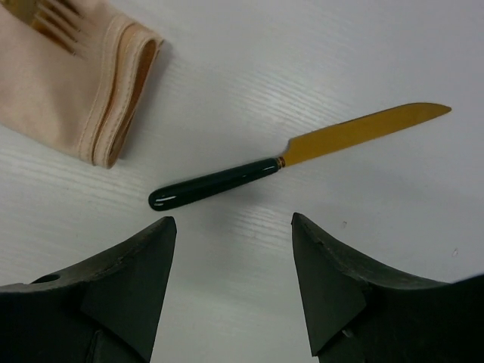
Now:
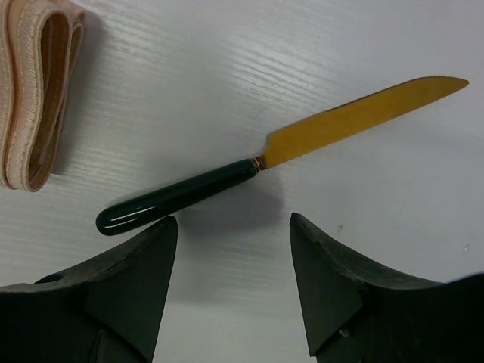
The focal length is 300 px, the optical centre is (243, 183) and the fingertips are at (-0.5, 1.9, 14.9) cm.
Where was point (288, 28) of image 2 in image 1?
[309, 59]
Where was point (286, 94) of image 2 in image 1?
[306, 109]
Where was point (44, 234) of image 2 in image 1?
[107, 206]
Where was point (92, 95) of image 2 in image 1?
[157, 99]
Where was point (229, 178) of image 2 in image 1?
[255, 173]
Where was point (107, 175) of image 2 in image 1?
[161, 162]
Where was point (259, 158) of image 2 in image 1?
[281, 158]
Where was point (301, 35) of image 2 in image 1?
[319, 65]
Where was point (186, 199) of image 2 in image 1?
[217, 187]
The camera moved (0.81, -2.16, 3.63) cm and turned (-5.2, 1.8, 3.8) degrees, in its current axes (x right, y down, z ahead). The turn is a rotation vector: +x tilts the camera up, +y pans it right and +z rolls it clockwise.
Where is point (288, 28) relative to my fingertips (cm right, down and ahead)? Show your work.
Match in image 1: (309, 59)
Lens distortion: small
Without the rotation = (309, 59) rotated by (5.2, -1.8, -3.8) degrees = (292, 23)
Shift in y = 23 - 28 = -5 px, too small to triangulate
Estimated depth ≈ 13.5 cm
Right of the camera = (x - centre x) * depth / focal length = (288 - 243) * 13.5 / 300 = 2.0 cm
Down from the camera = (y - centre y) * depth / focal length = (28 - 183) * 13.5 / 300 = -7.0 cm
From the fingertips = (right, down, depth) - fingertips = (2.0, -7.0, 13.5) - (-0.5, 1.9, 14.9) = (2.5, -8.9, -1.4) cm
Between the fingers? no
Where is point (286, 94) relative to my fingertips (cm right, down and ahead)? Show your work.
Match in image 1: (306, 109)
Lens distortion: small
Without the rotation = (306, 109) rotated by (5.2, -1.8, -3.8) degrees = (292, 76)
Shift in y = 76 - 94 = -18 px
Pixels from centre = 76 - 183 = -107 px
Depth = (focal length * move down - pixels from centre * move ahead) / shift = (300 * (-2.16) - (-107) * 3.63) / (-18) = (-648 - (-388.41)) / (-18) = -259.59 / (-18) = 14.4 cm
Right of the camera = (x - centre x) * depth / focal length = (286 - 243) * 14.4 / 300 = 2.1 cm
Down from the camera = (y - centre y) * depth / focal length = (94 - 183) * 14.4 / 300 = -4.3 cm
From the fingertips = (right, down, depth) - fingertips = (2.1, -4.3, 14.4) - (-0.5, 1.9, 14.9) = (2.6, -6.2, -0.5) cm
Between the fingers? no
